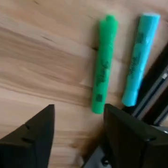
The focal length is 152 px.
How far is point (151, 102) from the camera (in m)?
0.228
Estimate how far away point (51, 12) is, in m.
0.146
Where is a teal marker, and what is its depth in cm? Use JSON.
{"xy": [139, 58], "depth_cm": 18.2}
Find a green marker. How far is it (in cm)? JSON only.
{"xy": [104, 63], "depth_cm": 17.2}
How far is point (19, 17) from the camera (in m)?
0.141
